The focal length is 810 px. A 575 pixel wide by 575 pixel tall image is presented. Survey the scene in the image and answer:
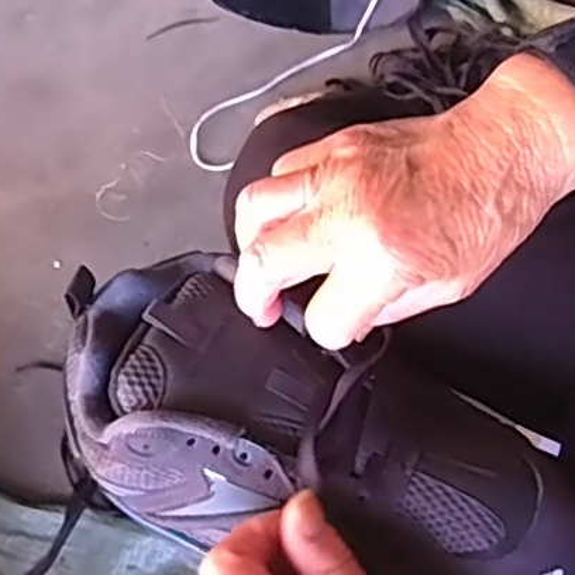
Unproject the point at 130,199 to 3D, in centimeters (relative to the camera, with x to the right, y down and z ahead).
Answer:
(-16.7, -9.5, 86.0)

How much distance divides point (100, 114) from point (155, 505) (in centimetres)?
61.4

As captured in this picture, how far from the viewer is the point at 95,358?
0.37 m

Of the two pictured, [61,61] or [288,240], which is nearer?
[288,240]

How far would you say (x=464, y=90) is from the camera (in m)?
0.78

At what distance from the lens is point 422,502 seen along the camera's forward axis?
1.137 ft

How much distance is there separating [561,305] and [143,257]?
53.0 centimetres

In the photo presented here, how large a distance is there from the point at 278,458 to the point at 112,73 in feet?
2.18

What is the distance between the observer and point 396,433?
1.174ft

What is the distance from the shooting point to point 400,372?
1.342ft

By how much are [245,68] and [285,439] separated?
2.020ft

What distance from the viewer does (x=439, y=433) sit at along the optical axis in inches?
14.32

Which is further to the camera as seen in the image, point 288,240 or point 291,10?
point 291,10

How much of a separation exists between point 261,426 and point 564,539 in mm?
137

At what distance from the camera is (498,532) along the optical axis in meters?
0.34

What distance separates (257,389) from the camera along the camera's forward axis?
0.35 meters

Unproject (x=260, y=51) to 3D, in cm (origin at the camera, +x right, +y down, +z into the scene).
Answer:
(-3.1, -26.2, 87.9)

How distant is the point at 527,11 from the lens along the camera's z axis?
0.80 m

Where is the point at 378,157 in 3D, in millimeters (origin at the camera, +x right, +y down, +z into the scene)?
(35, -51, 312)
